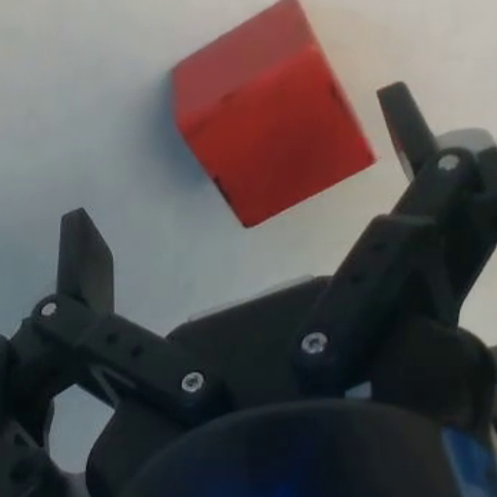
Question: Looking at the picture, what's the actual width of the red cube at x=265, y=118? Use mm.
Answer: Measured across, the red cube at x=265, y=118 comes to 49 mm.

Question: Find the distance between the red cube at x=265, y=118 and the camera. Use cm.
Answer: The red cube at x=265, y=118 sits 27.6 cm from the camera.

